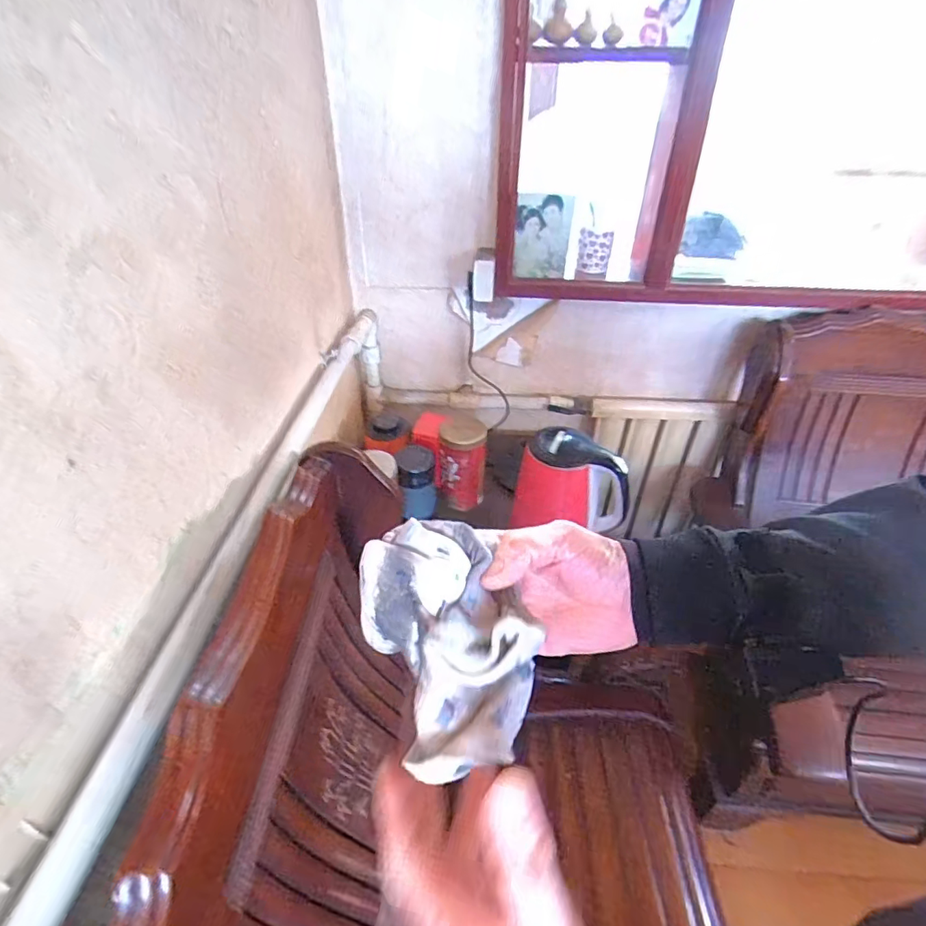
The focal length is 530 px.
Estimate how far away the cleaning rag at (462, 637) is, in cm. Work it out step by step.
Opposite edges: (417, 519), (493, 765)
Physical span ≈ 15.2 cm
Span in pixels = √((493 - 417)² + (765 - 519)²) = 257 px
Distance = focal length · physical span / span in pixels = 530 · 15.2 / 257 = 31.3 cm
